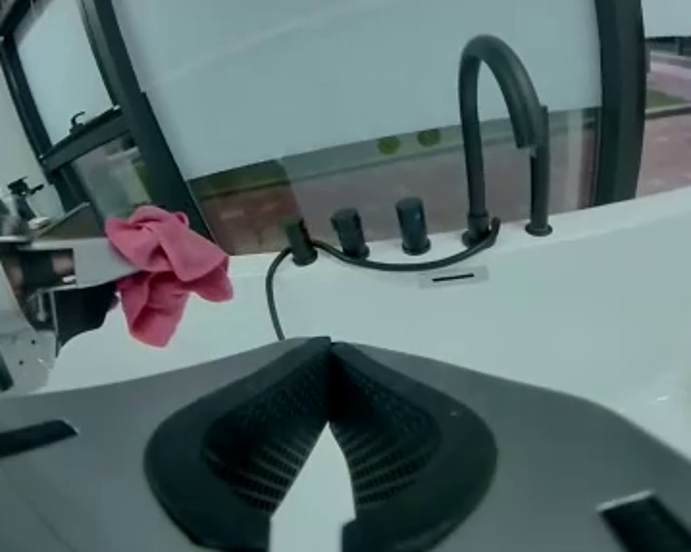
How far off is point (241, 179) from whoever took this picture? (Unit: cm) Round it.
approximately 104 cm
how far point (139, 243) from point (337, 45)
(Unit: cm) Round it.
approximately 77 cm
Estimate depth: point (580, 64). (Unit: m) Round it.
approximately 0.54 m
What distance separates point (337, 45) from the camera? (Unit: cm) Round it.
approximately 63 cm
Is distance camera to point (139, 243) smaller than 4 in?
nope
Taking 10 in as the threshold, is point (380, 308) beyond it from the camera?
yep
